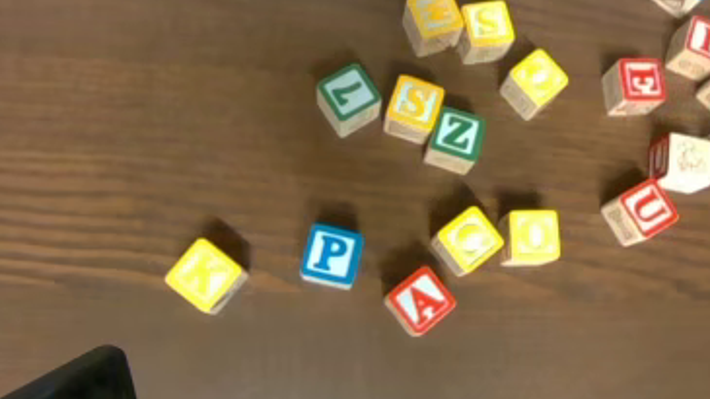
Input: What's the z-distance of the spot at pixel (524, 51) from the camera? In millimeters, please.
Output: 429 mm
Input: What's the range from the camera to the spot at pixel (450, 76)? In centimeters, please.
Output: 42.3 cm
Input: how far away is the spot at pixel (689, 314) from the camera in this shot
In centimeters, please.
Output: 39.1 cm
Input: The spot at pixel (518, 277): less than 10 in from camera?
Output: no
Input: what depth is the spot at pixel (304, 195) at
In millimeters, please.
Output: 403 mm
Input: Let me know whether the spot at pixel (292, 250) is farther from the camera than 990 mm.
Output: no
